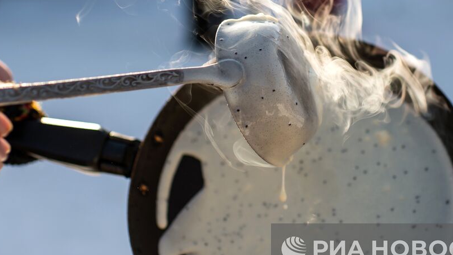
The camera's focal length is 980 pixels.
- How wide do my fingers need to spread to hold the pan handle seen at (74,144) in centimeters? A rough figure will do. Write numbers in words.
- Three centimetres.
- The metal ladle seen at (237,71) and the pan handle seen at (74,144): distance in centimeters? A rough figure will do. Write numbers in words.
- Thirteen centimetres.
